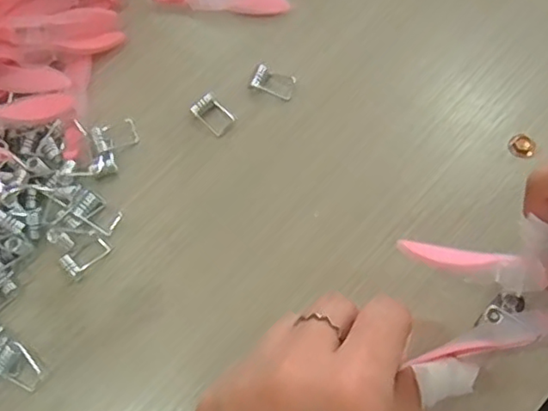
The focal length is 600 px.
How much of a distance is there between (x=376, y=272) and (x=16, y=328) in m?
0.170

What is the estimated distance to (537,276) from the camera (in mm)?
226

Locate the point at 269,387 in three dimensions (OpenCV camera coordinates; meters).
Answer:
(-0.001, 0.059, 0.192)

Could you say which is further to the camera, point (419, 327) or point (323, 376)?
point (419, 327)

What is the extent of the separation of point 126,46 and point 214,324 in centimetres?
16.7

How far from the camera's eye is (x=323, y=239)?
280mm

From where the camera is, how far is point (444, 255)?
0.229 meters

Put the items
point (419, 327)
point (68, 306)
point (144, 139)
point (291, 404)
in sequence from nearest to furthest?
point (291, 404) < point (419, 327) < point (68, 306) < point (144, 139)

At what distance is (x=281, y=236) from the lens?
0.931 feet

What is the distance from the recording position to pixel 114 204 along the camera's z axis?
0.999 feet

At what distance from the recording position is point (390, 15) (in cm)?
32.6

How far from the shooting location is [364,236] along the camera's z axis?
27.8 cm

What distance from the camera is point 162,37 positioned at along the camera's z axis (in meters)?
0.339

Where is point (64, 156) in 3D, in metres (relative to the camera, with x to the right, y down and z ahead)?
(-0.107, -0.024, 0.312)

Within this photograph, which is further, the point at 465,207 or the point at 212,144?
the point at 212,144

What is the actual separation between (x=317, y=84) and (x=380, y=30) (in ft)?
0.154

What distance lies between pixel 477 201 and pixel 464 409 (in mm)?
94

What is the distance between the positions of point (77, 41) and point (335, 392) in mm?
244

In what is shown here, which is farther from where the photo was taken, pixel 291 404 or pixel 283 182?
pixel 283 182

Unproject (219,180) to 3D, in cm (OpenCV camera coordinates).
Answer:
(-2.7, -1.2, 30.1)

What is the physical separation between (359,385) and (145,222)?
0.152 m

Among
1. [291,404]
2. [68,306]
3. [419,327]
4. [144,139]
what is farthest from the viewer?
[144,139]

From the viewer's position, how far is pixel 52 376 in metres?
0.273
